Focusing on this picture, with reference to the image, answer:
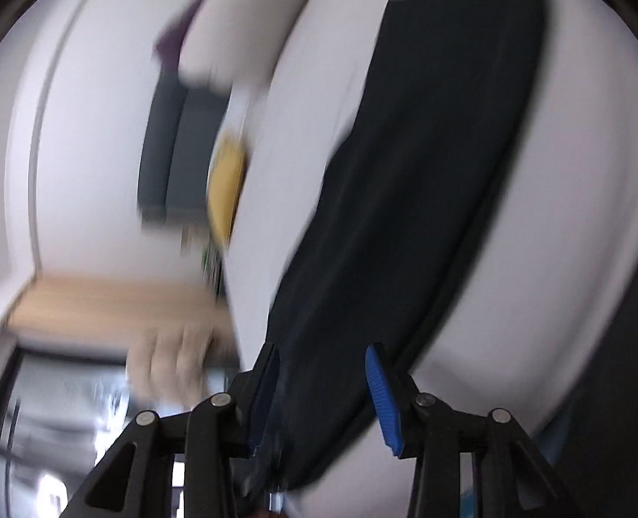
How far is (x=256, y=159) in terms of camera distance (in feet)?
2.55

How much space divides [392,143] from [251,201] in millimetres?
625

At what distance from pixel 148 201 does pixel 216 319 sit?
1051mm

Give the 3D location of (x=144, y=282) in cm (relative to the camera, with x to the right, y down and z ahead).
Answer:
(-152.2, 17.6, 193.3)

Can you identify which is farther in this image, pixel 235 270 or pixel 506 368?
pixel 235 270

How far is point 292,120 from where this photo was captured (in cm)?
50.0

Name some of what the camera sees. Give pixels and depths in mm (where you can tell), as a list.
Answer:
- pants (405, 197): 182 mm
- bed (557, 239)

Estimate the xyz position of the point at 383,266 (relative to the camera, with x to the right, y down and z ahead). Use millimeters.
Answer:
(50, 6, 201)

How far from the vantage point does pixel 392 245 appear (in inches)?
7.59

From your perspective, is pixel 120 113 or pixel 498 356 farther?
pixel 120 113

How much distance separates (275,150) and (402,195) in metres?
0.48

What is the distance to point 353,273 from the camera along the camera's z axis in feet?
0.74

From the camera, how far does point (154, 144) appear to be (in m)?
1.50

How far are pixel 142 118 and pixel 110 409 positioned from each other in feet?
8.35

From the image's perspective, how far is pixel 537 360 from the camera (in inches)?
3.64

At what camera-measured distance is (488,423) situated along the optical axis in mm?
61

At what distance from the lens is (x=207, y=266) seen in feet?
6.46

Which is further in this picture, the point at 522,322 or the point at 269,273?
the point at 269,273
